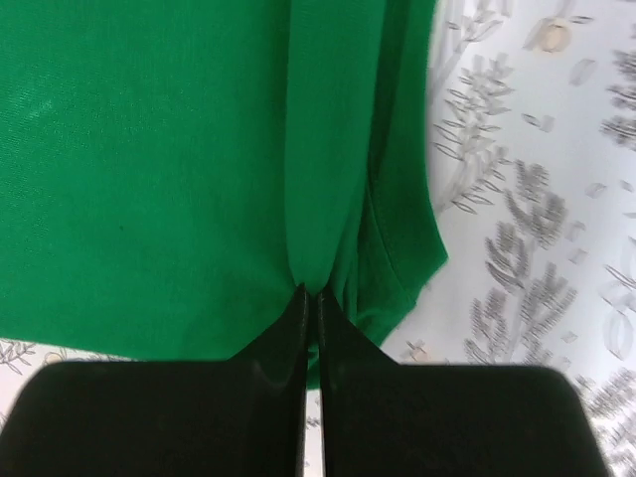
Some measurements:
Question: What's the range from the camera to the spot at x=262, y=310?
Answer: Maybe 6.2 inches.

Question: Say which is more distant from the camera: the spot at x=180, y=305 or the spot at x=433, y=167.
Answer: That would be the spot at x=180, y=305.

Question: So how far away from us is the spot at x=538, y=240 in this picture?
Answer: 5.6 inches or so.

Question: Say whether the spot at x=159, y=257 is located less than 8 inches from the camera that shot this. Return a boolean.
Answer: true

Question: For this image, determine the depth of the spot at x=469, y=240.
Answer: The camera is 5.7 inches from the spot at x=469, y=240.

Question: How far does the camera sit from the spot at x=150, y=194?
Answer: Approximately 5.7 inches.

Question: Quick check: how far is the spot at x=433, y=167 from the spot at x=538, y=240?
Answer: It's about 1.9 inches.

